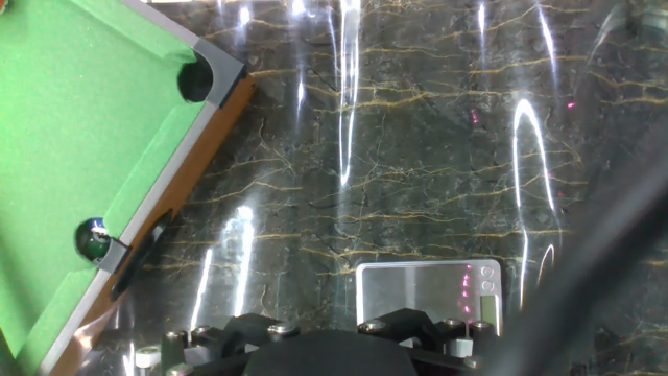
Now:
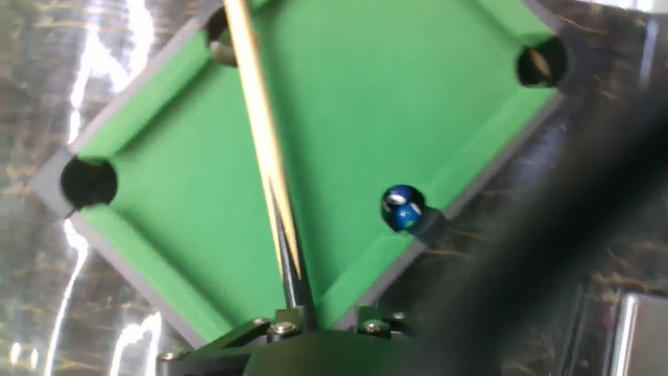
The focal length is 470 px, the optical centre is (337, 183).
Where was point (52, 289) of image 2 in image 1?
out of view
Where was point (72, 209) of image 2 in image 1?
out of view
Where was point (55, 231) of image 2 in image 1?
out of view
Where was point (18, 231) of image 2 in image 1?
out of view
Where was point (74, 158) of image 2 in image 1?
out of view
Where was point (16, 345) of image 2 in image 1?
out of view
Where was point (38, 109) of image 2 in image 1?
out of view
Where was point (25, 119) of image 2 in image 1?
out of view
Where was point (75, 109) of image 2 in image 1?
out of view
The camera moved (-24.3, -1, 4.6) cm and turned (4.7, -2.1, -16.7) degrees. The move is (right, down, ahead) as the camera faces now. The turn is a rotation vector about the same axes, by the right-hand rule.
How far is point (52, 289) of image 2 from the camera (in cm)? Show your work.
Same point in image 1: out of view, so can't triangulate
Depth by eye ≈ 37.4 cm
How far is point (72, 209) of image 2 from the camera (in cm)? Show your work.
Same point in image 1: out of view, so can't triangulate
Depth by eye ≈ 30.8 cm
